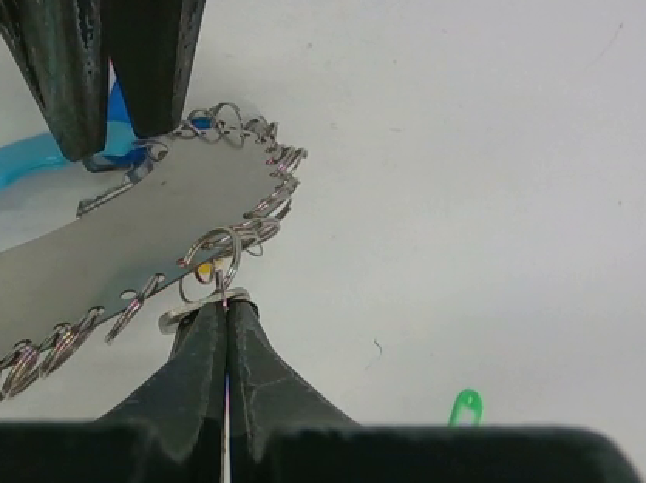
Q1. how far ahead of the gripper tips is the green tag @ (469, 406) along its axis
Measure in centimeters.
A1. 7.3 cm

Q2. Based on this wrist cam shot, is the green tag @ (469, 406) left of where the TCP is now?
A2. no

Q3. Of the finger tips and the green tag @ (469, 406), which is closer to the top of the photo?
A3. the finger tips

